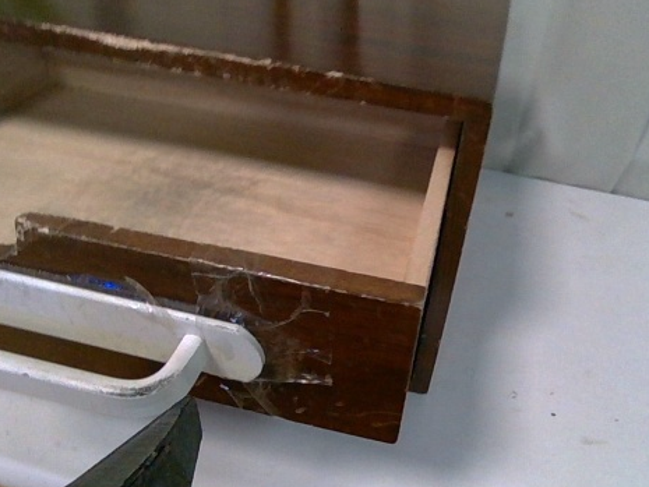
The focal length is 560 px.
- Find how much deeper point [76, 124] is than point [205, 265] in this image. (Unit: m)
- 0.220 m.
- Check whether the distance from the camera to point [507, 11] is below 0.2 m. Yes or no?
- No.
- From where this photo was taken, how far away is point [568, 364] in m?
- 0.395 m.
